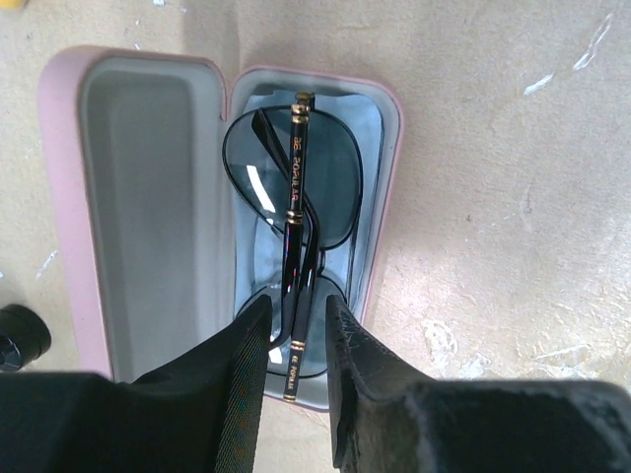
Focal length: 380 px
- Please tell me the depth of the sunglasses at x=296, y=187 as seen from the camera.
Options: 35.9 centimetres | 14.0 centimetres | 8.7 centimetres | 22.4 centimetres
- 14.0 centimetres
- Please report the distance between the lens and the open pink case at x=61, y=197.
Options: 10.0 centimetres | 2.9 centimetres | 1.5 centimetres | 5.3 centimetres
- 10.0 centimetres
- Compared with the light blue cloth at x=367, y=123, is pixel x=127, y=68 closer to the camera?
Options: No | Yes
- Yes
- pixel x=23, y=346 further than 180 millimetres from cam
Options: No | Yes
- Yes
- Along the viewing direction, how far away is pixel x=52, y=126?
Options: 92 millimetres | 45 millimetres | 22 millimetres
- 92 millimetres
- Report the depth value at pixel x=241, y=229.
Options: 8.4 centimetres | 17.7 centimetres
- 17.7 centimetres
